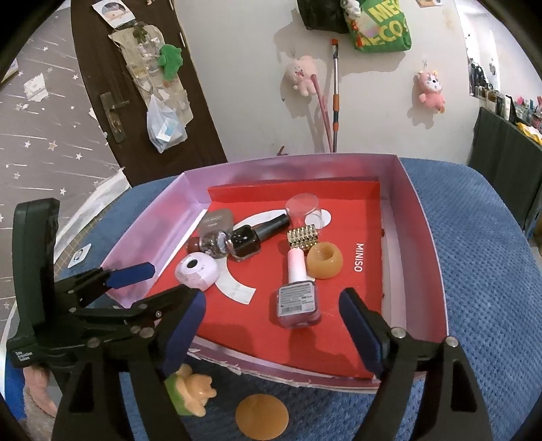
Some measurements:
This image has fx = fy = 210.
For my depth test, please say which of the spot at pixel [259, 219] and the spot at pixel [227, 125] is the farther object.
Answer: the spot at pixel [227, 125]
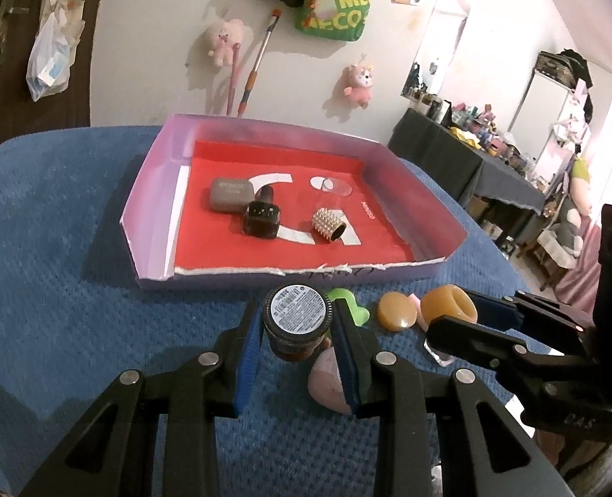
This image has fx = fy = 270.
For my depth test, please say which of the spot at pixel [263, 236] and the spot at pixel [259, 179] is the farther object.
Answer: the spot at pixel [259, 179]
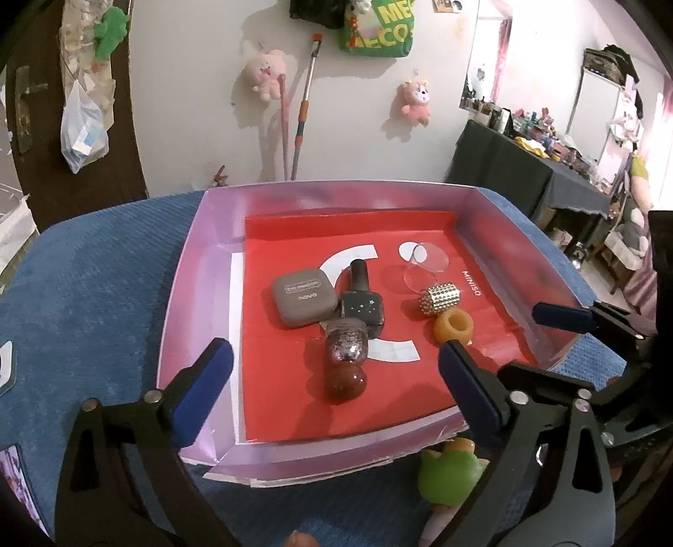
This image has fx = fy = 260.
For my depth test, please say which of the spot at pixel [213, 158] and the spot at pixel [333, 298] is the farther object.
Answer: the spot at pixel [213, 158]
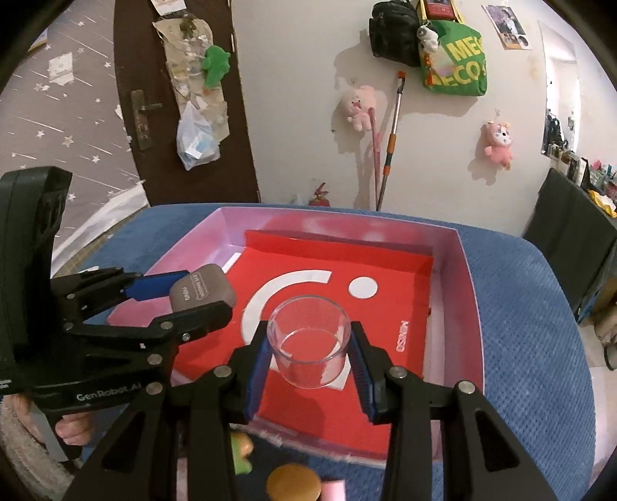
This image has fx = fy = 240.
For my depth test, please say which of the spot at pixel [350, 402] and the spot at pixel [174, 351] is the farther object.
Answer: the spot at pixel [350, 402]
